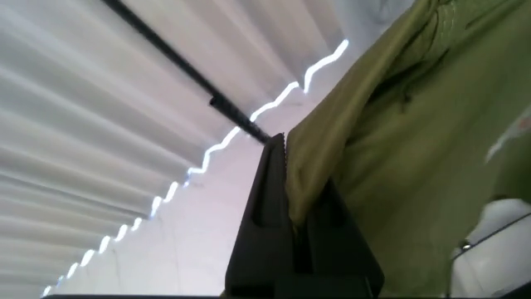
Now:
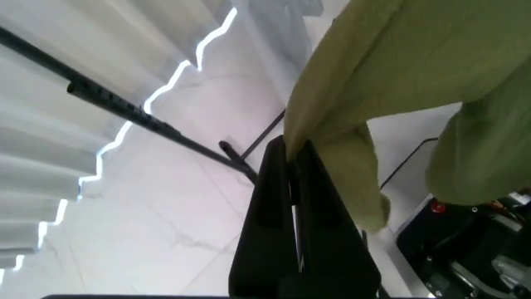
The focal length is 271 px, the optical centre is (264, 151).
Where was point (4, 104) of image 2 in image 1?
[156, 102]
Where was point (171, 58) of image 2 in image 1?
[281, 78]
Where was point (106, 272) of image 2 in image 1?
[194, 251]
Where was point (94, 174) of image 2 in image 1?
[201, 167]
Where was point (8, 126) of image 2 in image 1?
[154, 119]
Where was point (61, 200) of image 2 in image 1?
[173, 183]
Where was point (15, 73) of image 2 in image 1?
[168, 80]
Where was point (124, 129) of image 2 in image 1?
[232, 135]
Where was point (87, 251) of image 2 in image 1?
[183, 229]
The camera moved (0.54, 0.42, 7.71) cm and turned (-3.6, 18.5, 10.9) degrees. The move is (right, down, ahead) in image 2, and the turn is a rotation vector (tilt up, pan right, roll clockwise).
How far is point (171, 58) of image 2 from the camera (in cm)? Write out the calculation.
Same point in image 1: (281, 78)
Lens distortion: small
With the camera's turn undone = (281, 78) rotated by (3.6, -18.5, -10.9) degrees = (175, 63)
Parallax in y = 63 − 58 = 5 px, too small to triangulate
Depth by eye ≈ 134.9 cm
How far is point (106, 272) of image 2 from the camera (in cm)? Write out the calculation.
Same point in image 1: (194, 251)
Lens distortion: small
With the camera's turn undone = (194, 251) rotated by (3.6, -18.5, -10.9) degrees = (115, 266)
Parallax in x = 115 − 106 = 9 px, too small to triangulate
Depth by eye ≈ 121.0 cm
